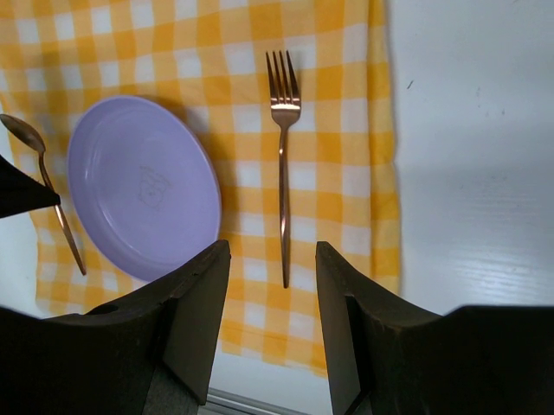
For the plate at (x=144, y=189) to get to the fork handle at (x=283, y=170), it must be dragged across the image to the right.
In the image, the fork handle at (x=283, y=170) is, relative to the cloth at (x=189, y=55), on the right.
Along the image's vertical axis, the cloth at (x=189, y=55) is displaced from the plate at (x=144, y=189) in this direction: up.
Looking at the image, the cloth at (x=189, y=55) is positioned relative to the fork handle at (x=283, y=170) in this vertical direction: up.
